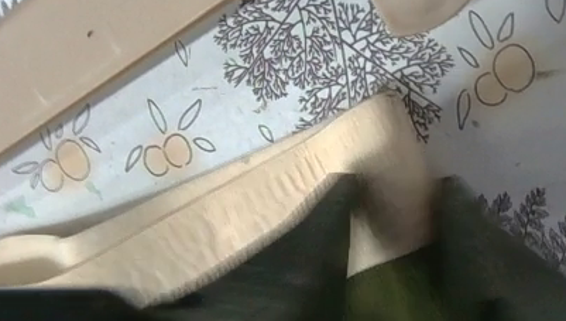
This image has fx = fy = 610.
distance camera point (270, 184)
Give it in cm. 16.5 centimeters
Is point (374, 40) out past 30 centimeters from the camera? no
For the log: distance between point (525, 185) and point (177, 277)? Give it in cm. 10.0 centimeters
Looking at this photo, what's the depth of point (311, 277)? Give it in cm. 8.6 centimeters
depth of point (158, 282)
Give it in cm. 18.6 centimeters
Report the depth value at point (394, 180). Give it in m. 0.144 meters
